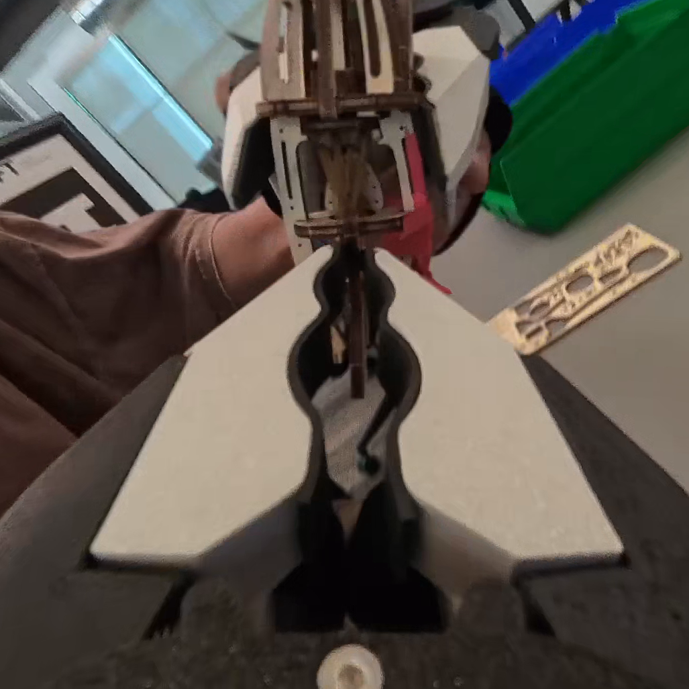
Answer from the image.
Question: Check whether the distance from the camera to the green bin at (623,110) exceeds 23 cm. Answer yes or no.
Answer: Yes

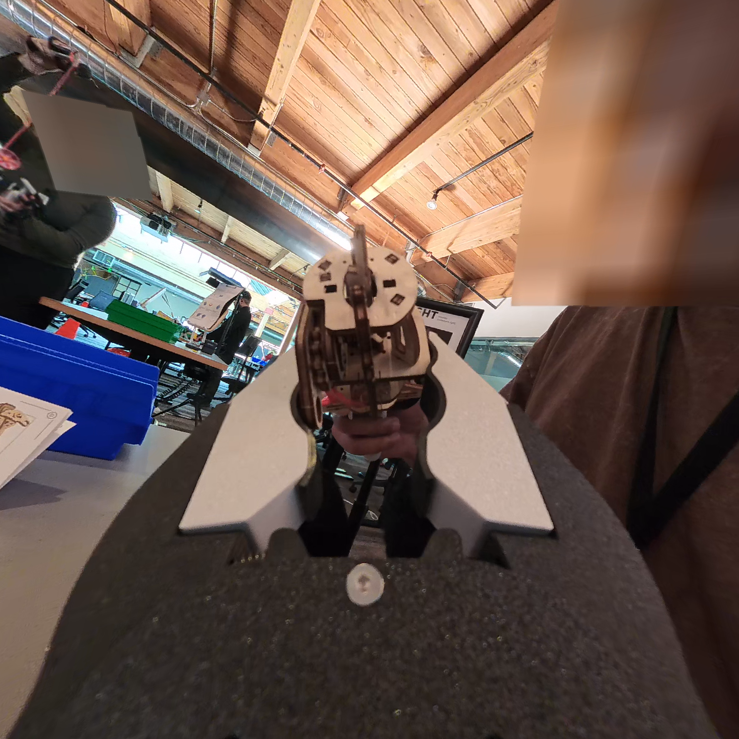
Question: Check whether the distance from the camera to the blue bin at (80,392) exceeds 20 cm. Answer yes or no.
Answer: Yes

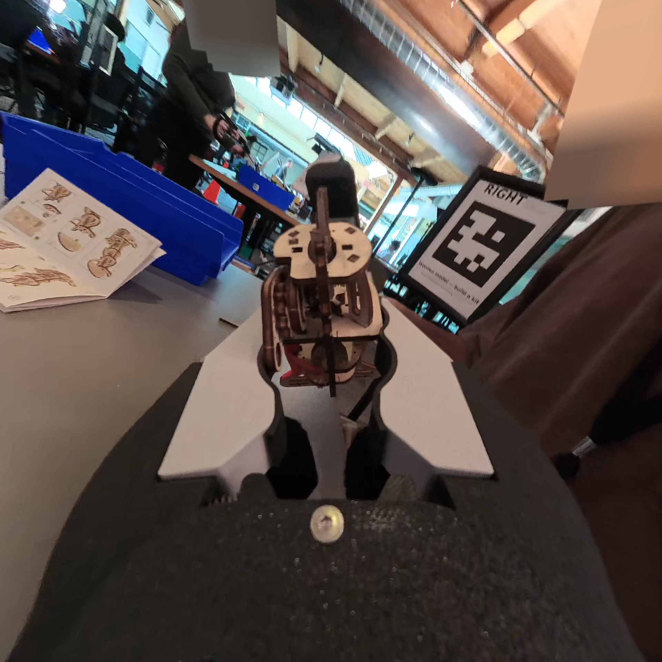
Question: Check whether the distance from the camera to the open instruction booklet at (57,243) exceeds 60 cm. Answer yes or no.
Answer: No

